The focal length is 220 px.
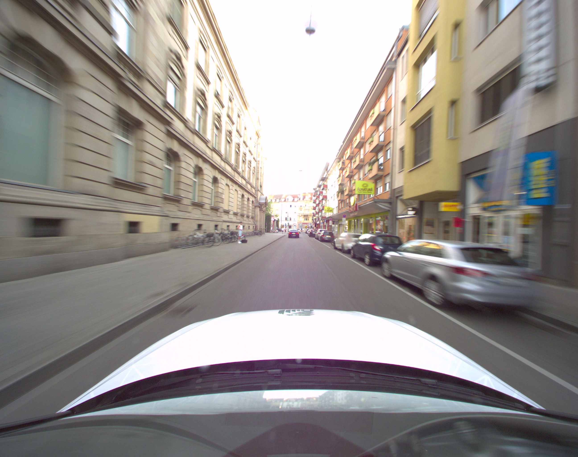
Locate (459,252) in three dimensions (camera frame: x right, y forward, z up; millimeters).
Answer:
(3324, 4311, -506)

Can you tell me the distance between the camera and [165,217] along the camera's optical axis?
1080 cm

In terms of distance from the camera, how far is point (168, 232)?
11.1 meters

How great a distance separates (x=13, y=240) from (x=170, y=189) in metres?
9.22

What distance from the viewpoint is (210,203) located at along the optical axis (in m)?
18.6

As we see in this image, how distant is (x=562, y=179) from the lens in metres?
6.28

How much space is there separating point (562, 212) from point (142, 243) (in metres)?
14.6

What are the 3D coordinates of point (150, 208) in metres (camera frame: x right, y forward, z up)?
(-6.52, 9.89, 0.83)

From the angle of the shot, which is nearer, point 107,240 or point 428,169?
point 107,240

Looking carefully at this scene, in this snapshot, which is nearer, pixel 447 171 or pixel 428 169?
pixel 447 171

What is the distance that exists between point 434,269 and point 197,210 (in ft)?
51.3

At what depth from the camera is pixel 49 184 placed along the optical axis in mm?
6223

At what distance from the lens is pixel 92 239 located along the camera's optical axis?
263 inches

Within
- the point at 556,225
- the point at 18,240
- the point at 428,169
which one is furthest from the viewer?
the point at 428,169

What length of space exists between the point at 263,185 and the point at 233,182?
19064 mm

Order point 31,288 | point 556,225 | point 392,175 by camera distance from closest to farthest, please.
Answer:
point 31,288, point 556,225, point 392,175

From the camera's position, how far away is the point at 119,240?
773 centimetres

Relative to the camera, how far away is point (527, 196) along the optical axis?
6.70m

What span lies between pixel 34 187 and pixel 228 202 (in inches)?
730

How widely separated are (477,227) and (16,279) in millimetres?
15812

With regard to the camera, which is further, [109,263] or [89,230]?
[109,263]

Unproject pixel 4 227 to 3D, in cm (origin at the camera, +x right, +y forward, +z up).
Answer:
(-624, 467, -1)

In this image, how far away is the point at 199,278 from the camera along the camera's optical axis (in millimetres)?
5979
